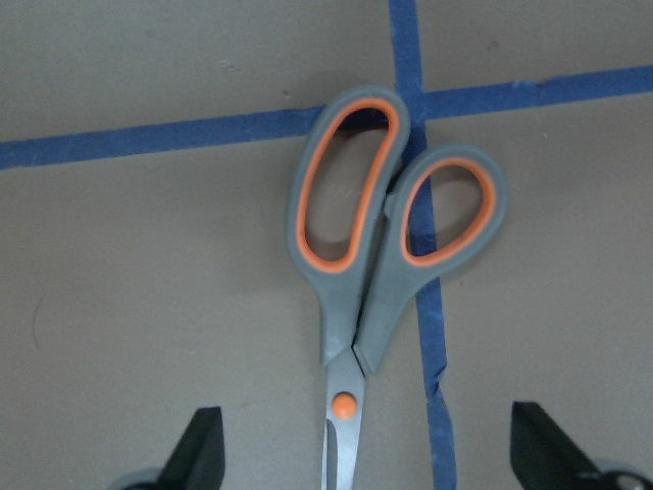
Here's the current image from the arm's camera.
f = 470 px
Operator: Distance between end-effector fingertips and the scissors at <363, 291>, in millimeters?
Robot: 46 mm
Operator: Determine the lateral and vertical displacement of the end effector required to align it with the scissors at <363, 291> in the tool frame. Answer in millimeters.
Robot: 2 mm to the right / 37 mm up
